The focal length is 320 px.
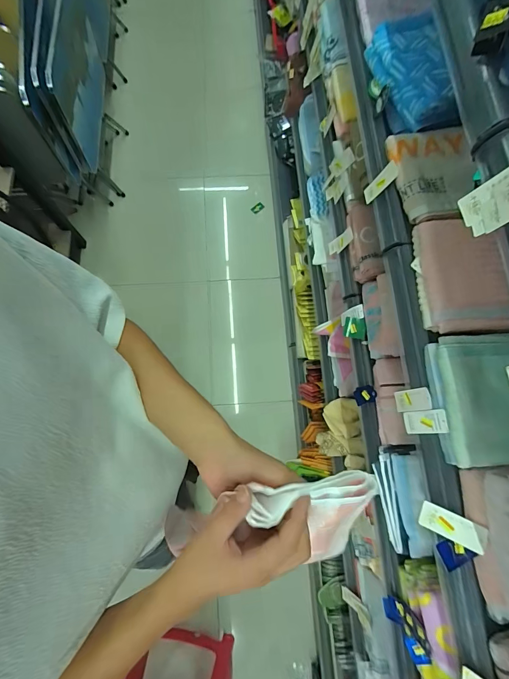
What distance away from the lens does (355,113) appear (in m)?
0.810

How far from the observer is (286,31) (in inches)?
72.99

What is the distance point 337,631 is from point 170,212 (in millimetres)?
2104

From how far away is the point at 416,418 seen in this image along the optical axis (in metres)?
0.537

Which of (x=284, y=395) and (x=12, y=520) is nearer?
(x=12, y=520)

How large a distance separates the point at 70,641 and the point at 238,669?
5.562 feet

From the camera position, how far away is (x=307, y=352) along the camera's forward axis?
137.7cm

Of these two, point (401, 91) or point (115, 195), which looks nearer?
point (401, 91)

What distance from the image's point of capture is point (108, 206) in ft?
5.815

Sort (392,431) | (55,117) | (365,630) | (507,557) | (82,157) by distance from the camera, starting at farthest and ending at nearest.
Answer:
(82,157) > (55,117) > (365,630) > (392,431) > (507,557)

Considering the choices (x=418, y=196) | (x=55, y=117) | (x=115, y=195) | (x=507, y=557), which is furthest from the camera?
(x=115, y=195)

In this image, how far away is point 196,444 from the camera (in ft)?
1.134

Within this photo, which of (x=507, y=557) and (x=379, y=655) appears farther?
(x=379, y=655)

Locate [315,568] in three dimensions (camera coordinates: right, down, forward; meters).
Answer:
(0.231, 0.876, 1.218)

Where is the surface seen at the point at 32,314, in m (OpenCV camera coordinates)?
(-0.161, -0.018, 0.225)

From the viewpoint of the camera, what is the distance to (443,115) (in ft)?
1.953

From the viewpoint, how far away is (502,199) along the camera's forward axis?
1.142 ft

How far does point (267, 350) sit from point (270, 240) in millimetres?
789

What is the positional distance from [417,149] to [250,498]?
2.174 feet

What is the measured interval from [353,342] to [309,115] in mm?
1029

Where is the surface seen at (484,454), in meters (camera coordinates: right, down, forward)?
(0.316, 0.159, 0.449)

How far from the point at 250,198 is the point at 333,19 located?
1.020 metres

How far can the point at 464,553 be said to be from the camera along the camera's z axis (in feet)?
1.479
